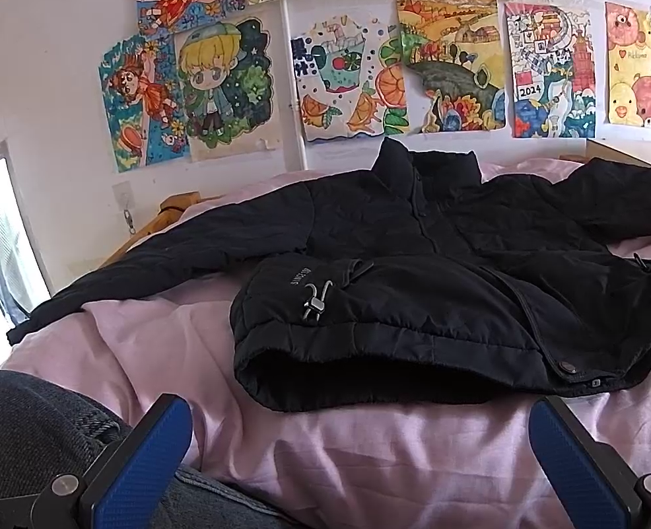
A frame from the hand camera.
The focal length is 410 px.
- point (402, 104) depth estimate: 94.2 cm.
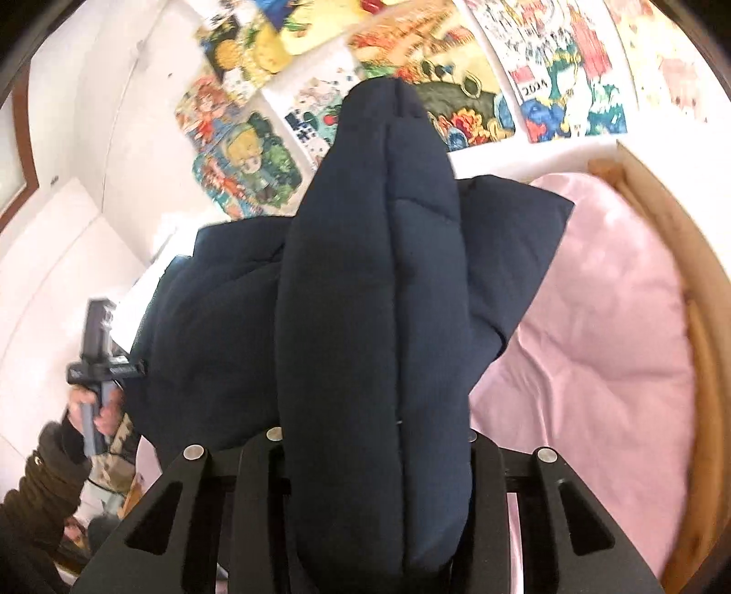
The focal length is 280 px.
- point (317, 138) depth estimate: 68.6 cm.
